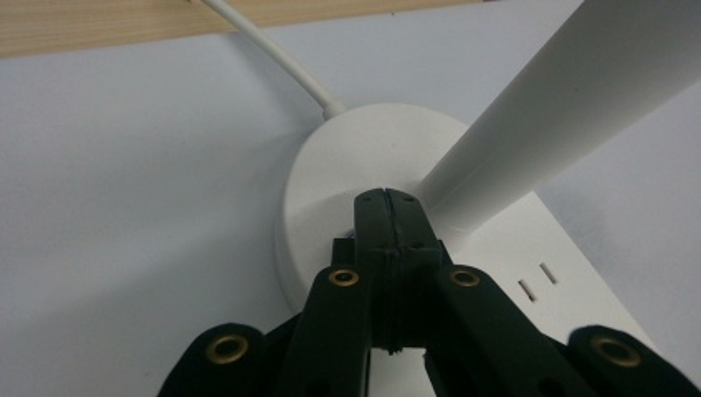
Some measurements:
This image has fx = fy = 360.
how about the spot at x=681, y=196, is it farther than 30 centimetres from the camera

no

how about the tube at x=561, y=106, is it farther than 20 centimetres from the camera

no

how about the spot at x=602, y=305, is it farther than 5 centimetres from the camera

yes

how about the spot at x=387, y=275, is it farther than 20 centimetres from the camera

no

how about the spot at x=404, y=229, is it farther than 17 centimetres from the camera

no

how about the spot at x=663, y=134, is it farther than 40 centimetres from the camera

no

